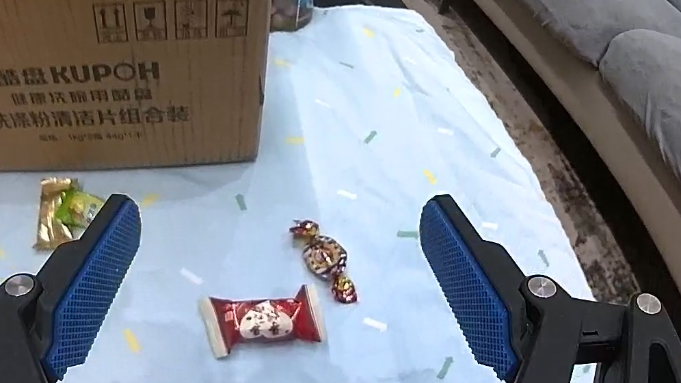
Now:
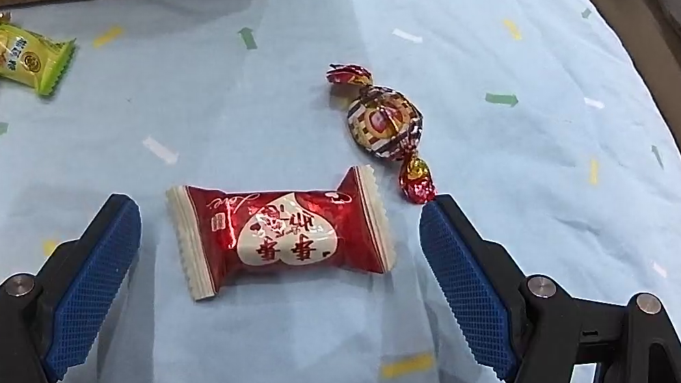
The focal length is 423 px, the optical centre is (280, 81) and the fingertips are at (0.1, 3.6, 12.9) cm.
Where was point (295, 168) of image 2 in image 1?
[272, 285]
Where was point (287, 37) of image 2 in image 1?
[266, 201]
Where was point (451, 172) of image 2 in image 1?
[371, 282]
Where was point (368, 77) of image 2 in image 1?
[316, 228]
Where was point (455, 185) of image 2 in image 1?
[372, 290]
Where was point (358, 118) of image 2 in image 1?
[308, 255]
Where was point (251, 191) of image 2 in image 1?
[246, 299]
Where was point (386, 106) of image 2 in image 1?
[323, 249]
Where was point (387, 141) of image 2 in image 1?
[325, 268]
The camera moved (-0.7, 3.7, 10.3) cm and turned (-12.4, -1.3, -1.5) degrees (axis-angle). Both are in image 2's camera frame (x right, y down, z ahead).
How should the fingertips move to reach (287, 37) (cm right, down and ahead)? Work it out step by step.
In image 1: (266, 201)
Lens distortion: small
With the camera's turn undone = (266, 201) rotated by (12.4, 1.3, 1.5) degrees = (274, 106)
Parallax in y = 106 - 37 = 69 px
Pixels from centre = 106 - 81 = 25 px
Depth = (focal length · move down - pixels from centre · move ahead) / parallax = (423 · 3.7 - 25 · 10.3) / 69 = (1565.1 - 257.5) / 69 = 1307.6 / 69 = 19.0 cm
Right of the camera = (x - centre x) · depth / focal length = (287 - 280) · 19.0 / 423 = 0.3 cm
Down from the camera = (y - centre y) · depth / focal length = (37 - 81) · 19.0 / 423 = -2.0 cm
Offset = (right, down, depth) - fingertips = (0.3, -2.0, 19.0) - (0.1, 3.6, 12.9) = (0.2, -5.6, 6.1) cm
Between the fingers? no
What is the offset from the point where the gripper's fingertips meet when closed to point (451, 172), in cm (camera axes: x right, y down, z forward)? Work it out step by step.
In image 1: (371, 282)
Lens distortion: large, but it has little effect on this depth
With the camera's turn undone = (371, 282) rotated by (12.4, 1.3, 1.5) degrees = (370, 182)
Parallax in x = 370 - 451 = -81 px
Pixels from centre = 370 - 280 = 90 px
Depth = (focal length · move right - pixels from centre · move ahead) / parallax = (423 · (-0.7) - 90 · 10.3) / (-81) = (-296.1 - 927) / (-81) = -1223.1 / (-81) = 15.1 cm
Right of the camera ≈ 6.6 cm
Down from the camera ≈ 3.5 cm
Offset = (right, down, depth) - fingertips = (6.6, 3.5, 15.1) - (0.1, 3.6, 12.9) = (6.5, -0.1, 2.2) cm
Between the fingers? no
